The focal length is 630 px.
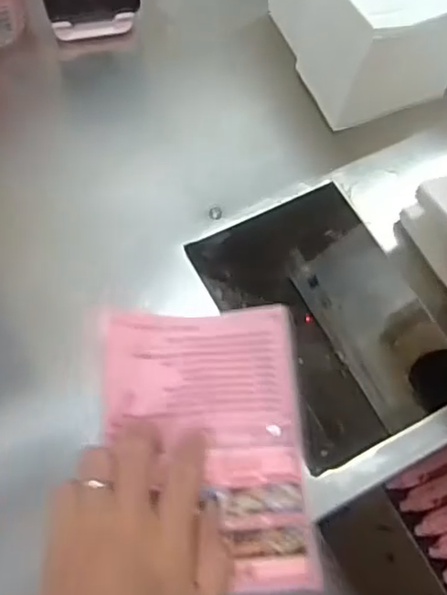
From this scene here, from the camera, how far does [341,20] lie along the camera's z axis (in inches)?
16.08

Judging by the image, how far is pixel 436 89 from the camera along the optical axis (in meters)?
0.479

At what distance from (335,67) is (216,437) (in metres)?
0.267

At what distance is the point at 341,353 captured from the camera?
1.921ft

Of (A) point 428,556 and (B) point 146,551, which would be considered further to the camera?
(A) point 428,556

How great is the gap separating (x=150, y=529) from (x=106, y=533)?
2.2cm

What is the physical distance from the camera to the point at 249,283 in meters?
0.592

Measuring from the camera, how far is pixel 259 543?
0.353 meters

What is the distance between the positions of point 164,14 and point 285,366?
322 millimetres

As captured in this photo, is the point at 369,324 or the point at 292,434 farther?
the point at 369,324

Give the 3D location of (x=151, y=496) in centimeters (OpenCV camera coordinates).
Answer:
(-3.7, 10.3, 33.2)

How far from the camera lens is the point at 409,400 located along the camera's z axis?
551 mm

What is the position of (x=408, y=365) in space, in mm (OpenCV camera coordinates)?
(160, 58, 553)

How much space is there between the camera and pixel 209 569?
1.071 ft

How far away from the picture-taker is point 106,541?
0.317 meters

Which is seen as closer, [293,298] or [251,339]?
[251,339]

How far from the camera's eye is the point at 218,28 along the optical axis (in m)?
0.520

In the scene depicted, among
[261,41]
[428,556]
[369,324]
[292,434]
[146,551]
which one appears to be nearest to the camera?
[146,551]

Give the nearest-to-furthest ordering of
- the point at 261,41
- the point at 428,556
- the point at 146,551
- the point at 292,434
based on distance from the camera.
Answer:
1. the point at 146,551
2. the point at 292,434
3. the point at 428,556
4. the point at 261,41

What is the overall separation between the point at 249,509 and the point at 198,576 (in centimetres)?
5.0

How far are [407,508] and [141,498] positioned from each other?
233 mm

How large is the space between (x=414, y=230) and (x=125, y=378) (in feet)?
0.723

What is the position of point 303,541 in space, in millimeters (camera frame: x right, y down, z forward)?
(44, 133, 356)
